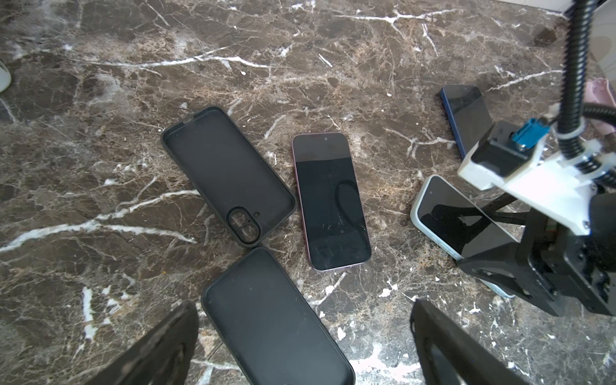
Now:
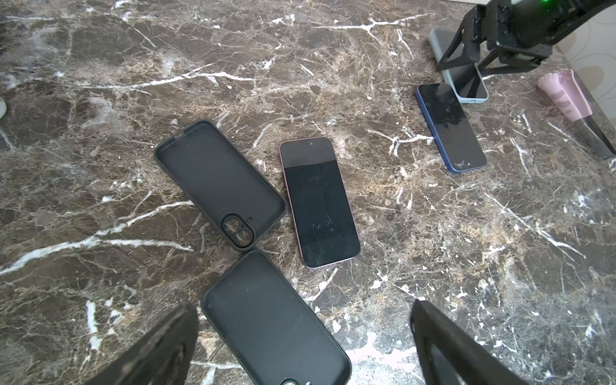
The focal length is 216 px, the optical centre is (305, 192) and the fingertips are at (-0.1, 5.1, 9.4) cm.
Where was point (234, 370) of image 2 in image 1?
[232, 372]
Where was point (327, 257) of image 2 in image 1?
[336, 260]
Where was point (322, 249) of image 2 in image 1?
[331, 252]
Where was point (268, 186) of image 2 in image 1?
[277, 180]
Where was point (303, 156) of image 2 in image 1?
[316, 151]
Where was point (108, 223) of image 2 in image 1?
[110, 207]
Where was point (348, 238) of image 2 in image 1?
[359, 241]
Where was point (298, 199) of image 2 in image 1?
[308, 196]
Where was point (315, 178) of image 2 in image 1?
[327, 176]
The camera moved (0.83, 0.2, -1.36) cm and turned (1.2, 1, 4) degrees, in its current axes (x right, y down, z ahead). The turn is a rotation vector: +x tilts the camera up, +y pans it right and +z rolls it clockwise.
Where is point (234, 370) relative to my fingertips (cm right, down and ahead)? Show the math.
Same point in image 1: (232, 372)
Lens distortion: small
Without the rotation = (232, 372) rotated by (-1.2, -1, -4) degrees = (240, 386)
Shift in y = 386 - 370 = 16 px
Pixels from centre = 386 - 192 = 194 px
Depth = (focal length * move down - pixels from centre * move ahead) / shift = (216 * 0.2 - 194 * (-1.36)) / 16 = (43.2 - (-263.84)) / 16 = 307.04 / 16 = 19.2 cm
Right of the camera: about -6.3 cm
Down from the camera: about 14.8 cm
Offset = (right, down, depth) - fingertips = (-6.3, 14.8, 19.2) - (-0.1, 5.1, 9.4) = (-6.2, 9.7, 9.8) cm
If I closed now, would that point be between the fingertips? no
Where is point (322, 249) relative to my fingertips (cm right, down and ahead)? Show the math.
Same point in image 1: (331, 252)
Lens distortion: small, but non-square pixels can throw off triangulation
Depth by eye: about 24.0 cm
Right of the camera: about 2.0 cm
Down from the camera: about 5.9 cm
Offset = (right, down, depth) - fingertips = (2.0, 5.9, 24.0) - (-0.1, 5.1, 9.4) = (2.1, 0.8, 14.6) cm
If I closed now, would that point be between the fingertips? no
